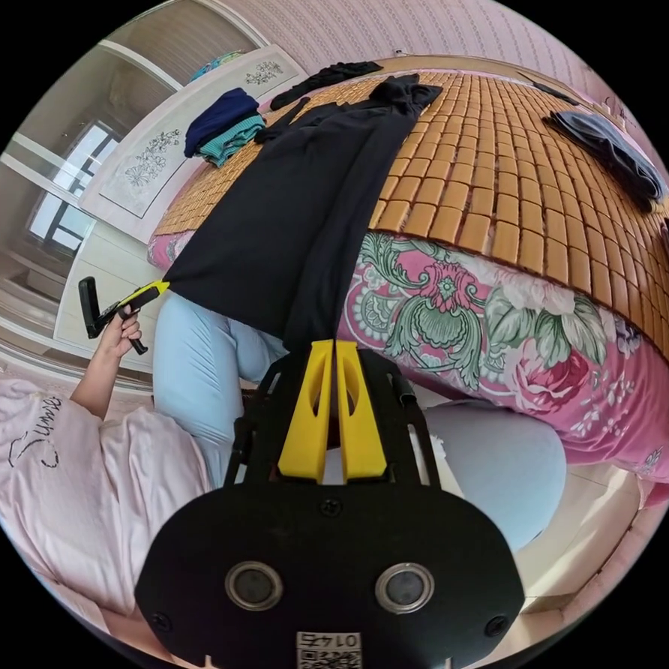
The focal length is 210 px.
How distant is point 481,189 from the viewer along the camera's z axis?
0.129 metres

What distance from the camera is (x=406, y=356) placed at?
0.503 ft

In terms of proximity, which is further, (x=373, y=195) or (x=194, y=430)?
(x=194, y=430)

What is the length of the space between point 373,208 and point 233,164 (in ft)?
1.774

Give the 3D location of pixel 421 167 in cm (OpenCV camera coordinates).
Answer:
(8.6, -16.4, 15.9)

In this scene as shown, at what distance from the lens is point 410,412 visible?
0.246 ft

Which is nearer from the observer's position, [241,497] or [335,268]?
[241,497]

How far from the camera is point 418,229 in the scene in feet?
0.471

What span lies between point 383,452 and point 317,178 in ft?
0.897

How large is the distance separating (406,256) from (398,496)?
148 mm

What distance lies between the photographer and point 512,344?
0.106m

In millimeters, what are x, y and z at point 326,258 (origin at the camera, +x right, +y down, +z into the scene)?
(-6, -64, 171)

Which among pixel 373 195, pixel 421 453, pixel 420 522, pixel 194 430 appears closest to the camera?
pixel 420 522

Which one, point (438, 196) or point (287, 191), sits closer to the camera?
point (438, 196)

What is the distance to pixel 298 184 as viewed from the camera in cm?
22.5

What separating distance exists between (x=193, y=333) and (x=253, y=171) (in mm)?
328

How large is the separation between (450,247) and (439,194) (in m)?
0.057

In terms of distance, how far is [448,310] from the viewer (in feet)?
0.418

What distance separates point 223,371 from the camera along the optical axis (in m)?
0.383

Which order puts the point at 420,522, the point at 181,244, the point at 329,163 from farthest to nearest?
1. the point at 181,244
2. the point at 329,163
3. the point at 420,522

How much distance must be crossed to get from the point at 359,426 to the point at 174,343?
16.30 inches

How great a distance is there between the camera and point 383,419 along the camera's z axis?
72 mm

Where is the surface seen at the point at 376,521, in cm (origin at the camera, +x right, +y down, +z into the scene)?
(1.0, 4.5, 3.9)
